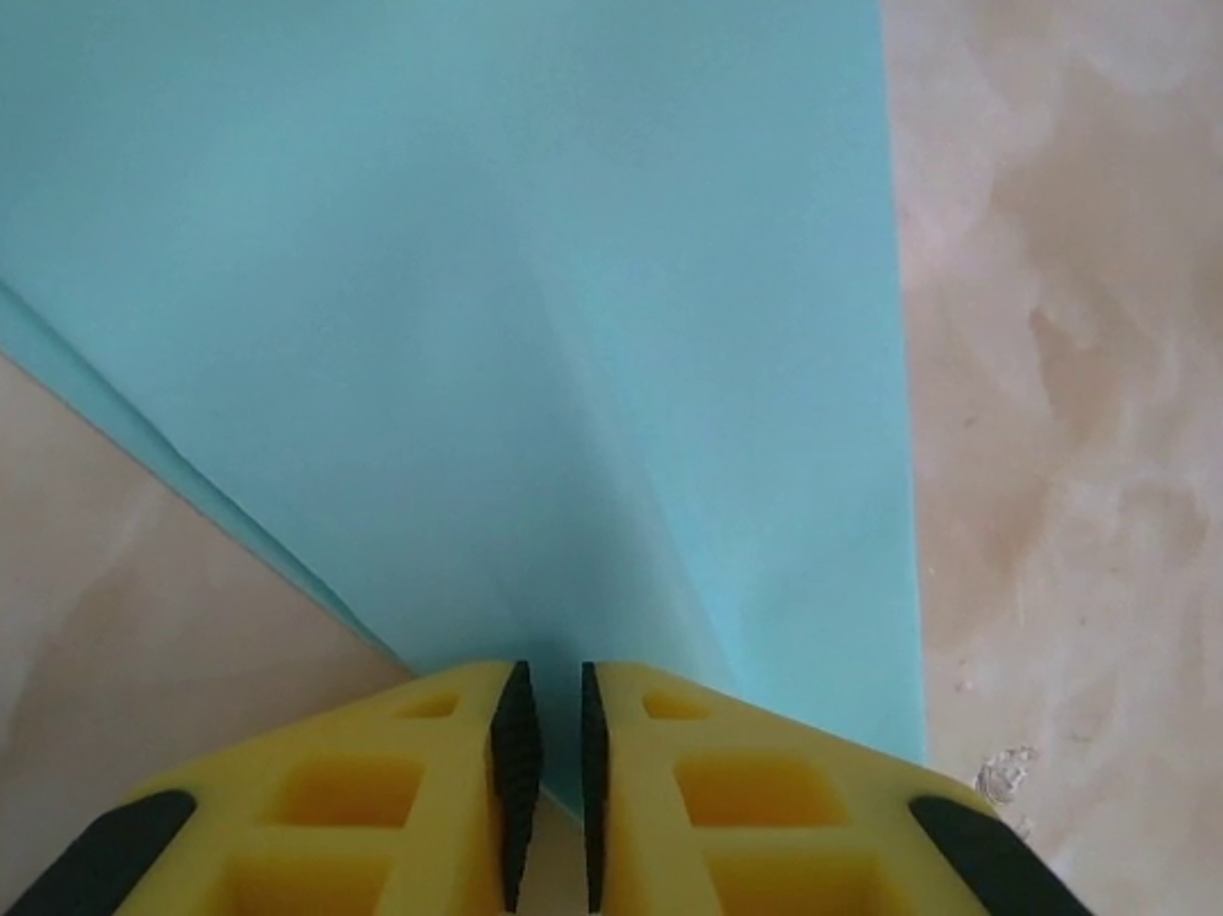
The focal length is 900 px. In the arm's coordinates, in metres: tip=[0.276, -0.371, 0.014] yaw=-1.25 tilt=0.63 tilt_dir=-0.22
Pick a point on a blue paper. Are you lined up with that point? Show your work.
Blue paper: pixel (417, 176)
Spot straight below the gripper: (544, 700)
Offset right in the picture: about -0.014 m
Offset up in the picture: about 0.055 m
Picture right, in the arm's axes = (cos(yaw), sin(yaw)) = (cos(-1.25), sin(-1.25)) = (0.315, -0.949)
Picture up, in the arm's axes = (-sin(yaw), cos(yaw)) = (0.949, 0.315)
Move = offset right * picture right + offset up * picture up = -0.014 * (0.315, -0.949) + 0.055 * (0.949, 0.315) = (0.048, 0.031) m
Goal = tip + move = (0.276, -0.371) + (0.048, 0.031) = (0.324, -0.340) m
Length of the move = sqrt(0.048^2 + 0.031^2) = 0.057 m
Lined up (within 0.02 m)? 0.057 >= 0.02, so no
